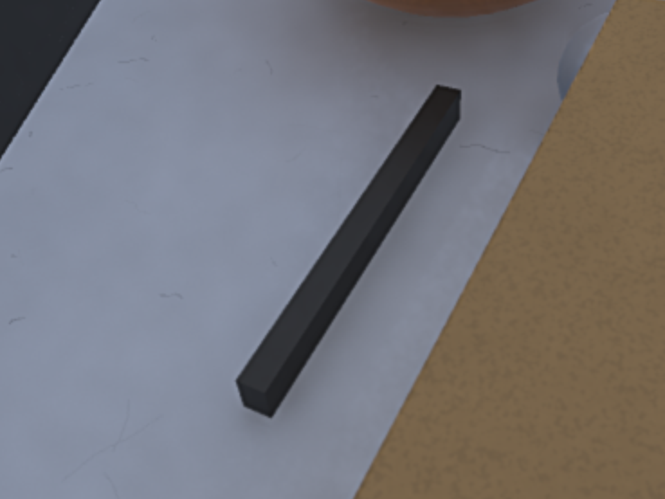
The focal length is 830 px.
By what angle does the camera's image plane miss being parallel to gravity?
Approx. 48 degrees.
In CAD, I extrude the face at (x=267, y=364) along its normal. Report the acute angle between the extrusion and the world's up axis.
Approx. 1 degree.
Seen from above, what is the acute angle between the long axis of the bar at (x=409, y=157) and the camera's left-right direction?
Approx. 63 degrees.
